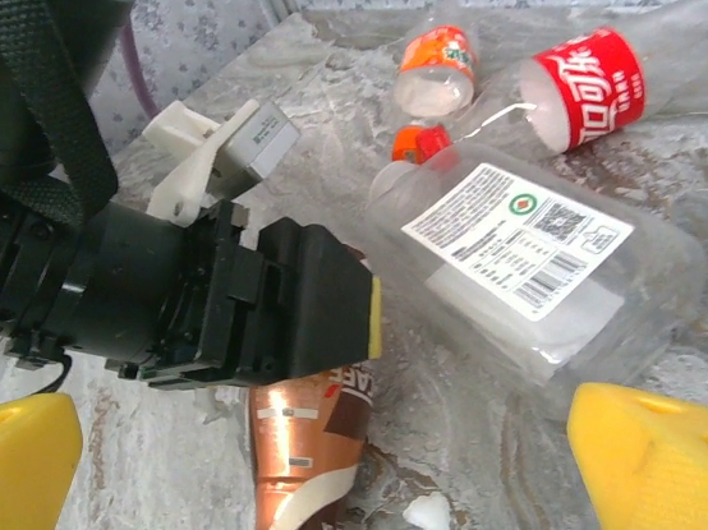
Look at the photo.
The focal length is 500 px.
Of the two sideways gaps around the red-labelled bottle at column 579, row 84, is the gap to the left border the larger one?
Yes
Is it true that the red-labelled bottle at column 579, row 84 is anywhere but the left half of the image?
Yes
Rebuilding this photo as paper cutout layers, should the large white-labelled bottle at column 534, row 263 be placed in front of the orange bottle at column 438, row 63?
Yes
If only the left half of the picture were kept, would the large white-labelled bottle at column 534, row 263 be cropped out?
Yes
